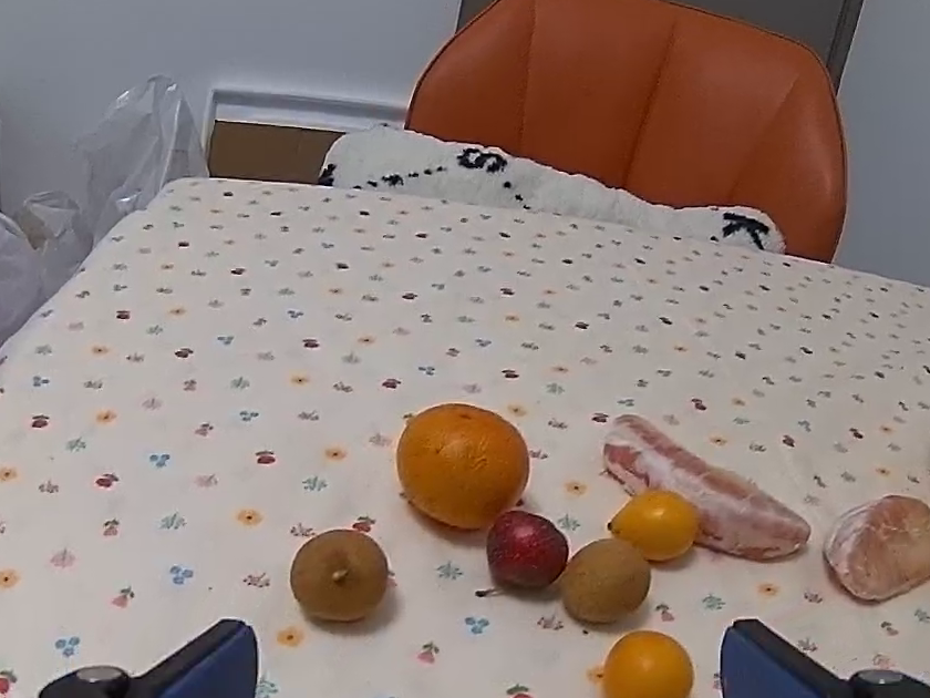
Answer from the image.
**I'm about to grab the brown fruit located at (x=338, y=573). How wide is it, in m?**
Looks like 0.027 meters.

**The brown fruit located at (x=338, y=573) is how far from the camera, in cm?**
I'd estimate 21.8 centimeters.

